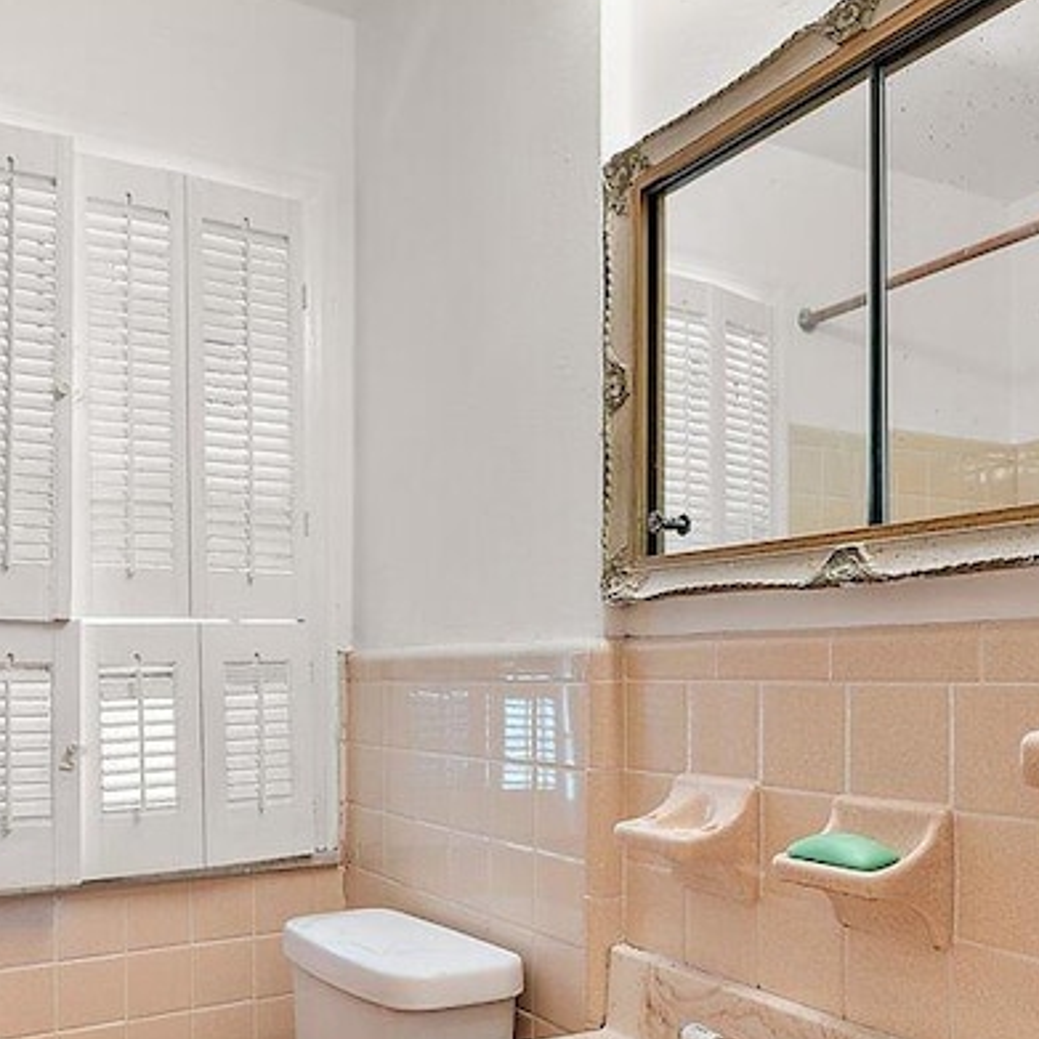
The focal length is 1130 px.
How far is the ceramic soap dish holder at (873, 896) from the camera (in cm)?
97.9
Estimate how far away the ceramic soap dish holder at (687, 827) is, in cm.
121.6
